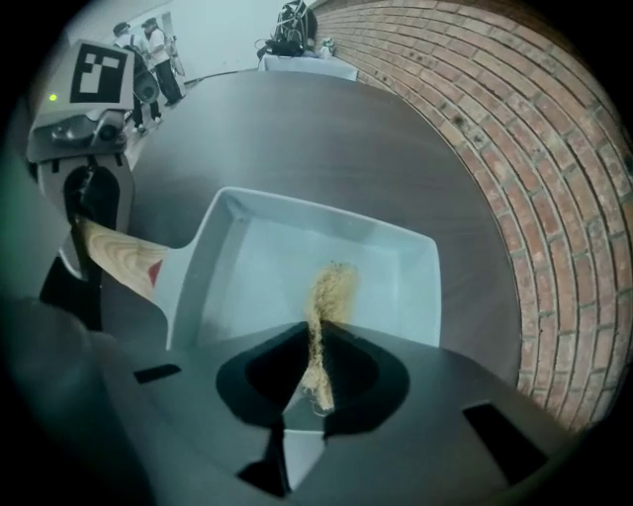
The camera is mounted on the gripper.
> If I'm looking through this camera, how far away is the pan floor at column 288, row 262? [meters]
0.130 m
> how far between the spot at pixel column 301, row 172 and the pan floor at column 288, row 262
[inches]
4.4 in
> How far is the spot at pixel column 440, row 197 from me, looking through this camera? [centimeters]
21.1 cm
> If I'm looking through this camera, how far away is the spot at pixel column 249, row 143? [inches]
6.8 in
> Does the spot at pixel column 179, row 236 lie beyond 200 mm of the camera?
no
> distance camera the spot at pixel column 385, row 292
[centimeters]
13.6 cm
